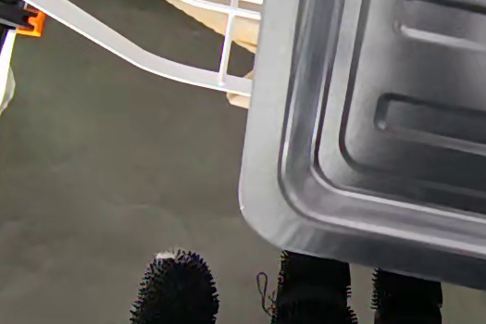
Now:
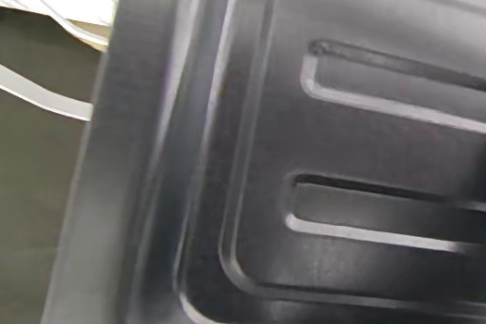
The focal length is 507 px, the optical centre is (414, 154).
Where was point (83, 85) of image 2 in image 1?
[176, 50]
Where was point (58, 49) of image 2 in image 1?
[154, 16]
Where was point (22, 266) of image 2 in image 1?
[120, 220]
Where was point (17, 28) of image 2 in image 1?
out of view
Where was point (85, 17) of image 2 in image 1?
out of view
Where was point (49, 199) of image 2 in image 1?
[144, 159]
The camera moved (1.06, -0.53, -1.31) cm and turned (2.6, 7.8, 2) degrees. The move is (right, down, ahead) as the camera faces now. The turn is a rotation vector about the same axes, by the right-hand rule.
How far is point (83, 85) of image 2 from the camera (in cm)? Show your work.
In image 1: (176, 50)
Lens distortion: small
Corrected for the turn = (176, 50) rotated by (-2.6, -7.8, -2) degrees = (84, 77)
Shift in y = 77 - 85 = -8 px, too small to triangulate
Estimated depth ≈ 48.2 cm
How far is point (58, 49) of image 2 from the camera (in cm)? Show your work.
In image 1: (154, 16)
Lens distortion: small
Corrected for the turn = (154, 16) rotated by (-2.6, -7.8, -2) degrees = (59, 41)
Shift in y = 41 - 49 = -8 px, too small to triangulate
Estimated depth ≈ 47.2 cm
